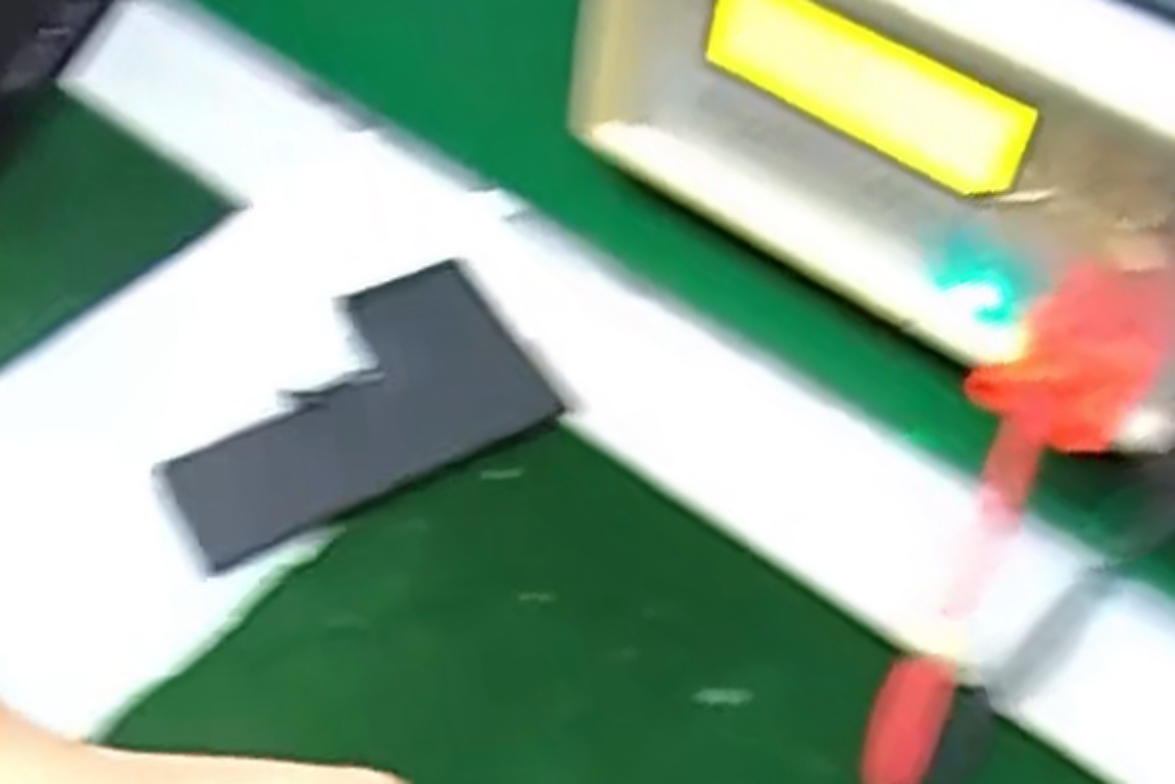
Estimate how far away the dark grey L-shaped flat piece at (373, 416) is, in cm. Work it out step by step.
Edges: (165, 493), (513, 333)
True span ≈ 9.4 cm
Apparent span = √((513 − 165)² + (493 − 333)²) = 383 px
Focal length ≈ 1490 px
Depth = focal length × true span / apparent span = 1490 × 9.4 / 383 = 36.6 cm
